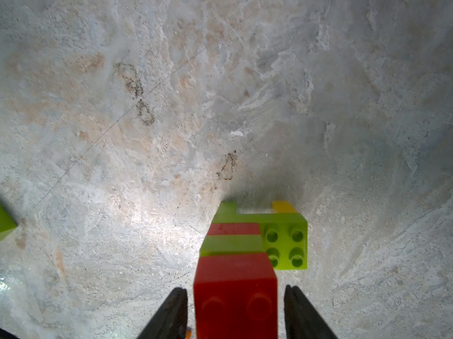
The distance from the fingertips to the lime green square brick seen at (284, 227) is 56 millimetres.
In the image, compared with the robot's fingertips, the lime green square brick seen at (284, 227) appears higher.
